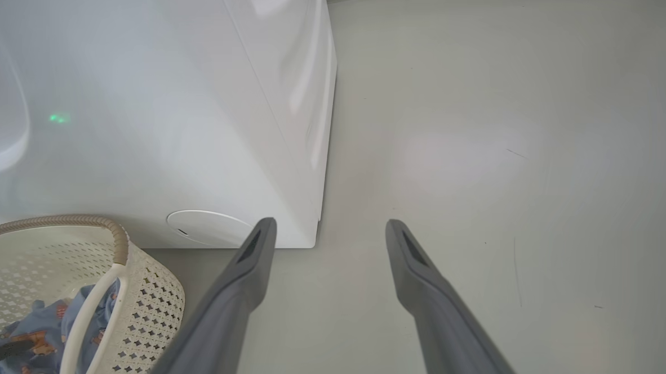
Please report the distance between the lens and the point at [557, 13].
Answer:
55.7cm
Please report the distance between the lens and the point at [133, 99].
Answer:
15.5cm
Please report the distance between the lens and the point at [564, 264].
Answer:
29.7cm
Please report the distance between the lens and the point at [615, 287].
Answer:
27.6cm
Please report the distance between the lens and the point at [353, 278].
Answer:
33.2cm
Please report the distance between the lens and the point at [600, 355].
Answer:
24.9cm
